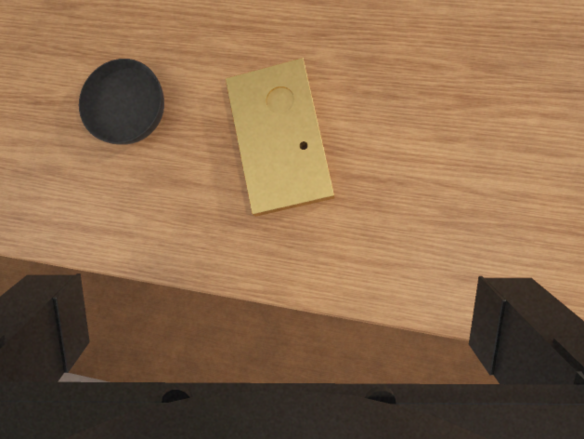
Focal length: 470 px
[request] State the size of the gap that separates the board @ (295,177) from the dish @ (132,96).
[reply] ~0.066 m
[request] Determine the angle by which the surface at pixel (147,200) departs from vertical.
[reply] ~90 deg
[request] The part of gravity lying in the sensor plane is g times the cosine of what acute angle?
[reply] ~80 deg
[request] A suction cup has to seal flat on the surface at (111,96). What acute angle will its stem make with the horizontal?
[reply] ~90 deg
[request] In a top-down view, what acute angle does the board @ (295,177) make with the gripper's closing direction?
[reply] ~78 deg
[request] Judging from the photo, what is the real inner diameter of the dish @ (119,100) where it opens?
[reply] ~0.086 m
